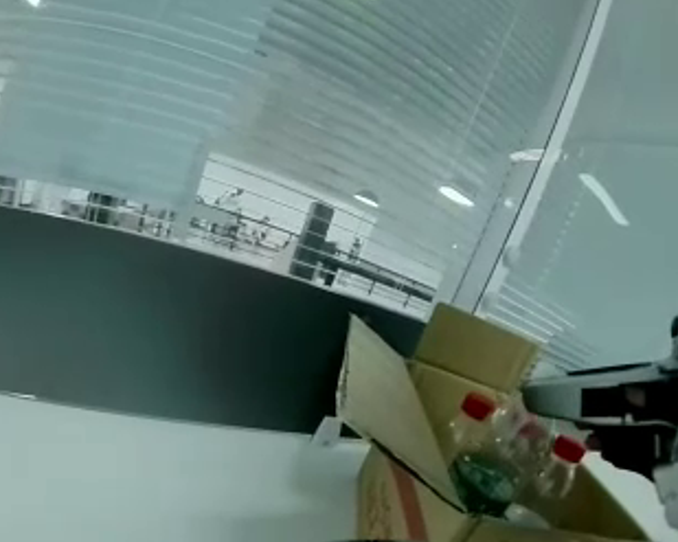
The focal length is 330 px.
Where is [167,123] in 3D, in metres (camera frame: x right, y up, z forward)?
(-0.223, 0.203, 0.428)

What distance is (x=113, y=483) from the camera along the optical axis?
0.281m

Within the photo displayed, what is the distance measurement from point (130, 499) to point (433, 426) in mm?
409

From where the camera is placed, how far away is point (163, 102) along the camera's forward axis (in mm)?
420

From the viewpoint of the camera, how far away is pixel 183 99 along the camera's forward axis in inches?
16.82

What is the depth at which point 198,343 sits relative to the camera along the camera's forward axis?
16.60 inches

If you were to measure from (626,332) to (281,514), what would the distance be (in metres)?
1.124

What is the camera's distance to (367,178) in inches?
20.51

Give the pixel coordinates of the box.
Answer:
[417, 439]

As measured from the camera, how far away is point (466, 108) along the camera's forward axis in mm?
538

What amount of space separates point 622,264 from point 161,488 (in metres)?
1.110

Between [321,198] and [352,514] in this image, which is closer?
[352,514]

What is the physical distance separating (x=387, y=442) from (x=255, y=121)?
451 millimetres

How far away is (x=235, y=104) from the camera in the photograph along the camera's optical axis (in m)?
0.449

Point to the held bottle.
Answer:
(488, 470)

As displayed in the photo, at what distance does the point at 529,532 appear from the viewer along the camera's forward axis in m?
0.136

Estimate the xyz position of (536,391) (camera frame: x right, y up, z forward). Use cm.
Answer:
(14.2, -7.9, 20.0)

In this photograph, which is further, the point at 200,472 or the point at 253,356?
the point at 253,356

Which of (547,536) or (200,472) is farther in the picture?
(200,472)
